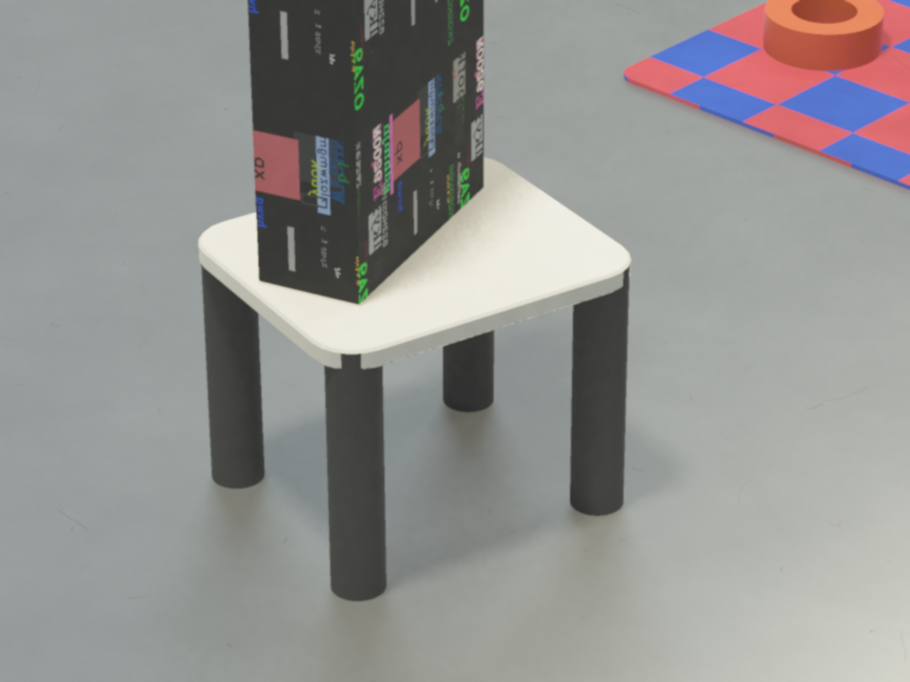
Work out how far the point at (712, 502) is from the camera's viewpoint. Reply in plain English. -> Around 118.2cm.
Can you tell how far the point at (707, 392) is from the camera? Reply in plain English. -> It's about 125.2cm away.
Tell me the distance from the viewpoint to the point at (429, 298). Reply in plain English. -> I'd say 110.7cm.
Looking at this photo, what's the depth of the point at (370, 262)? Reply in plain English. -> Its depth is about 110.3cm.
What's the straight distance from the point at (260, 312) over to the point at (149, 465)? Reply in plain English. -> Best guess: 12.0cm.
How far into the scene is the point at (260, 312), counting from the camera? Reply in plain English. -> Roughly 111.2cm.
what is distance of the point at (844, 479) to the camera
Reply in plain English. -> About 119.5cm.
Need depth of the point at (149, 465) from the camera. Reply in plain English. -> It's about 120.6cm away.
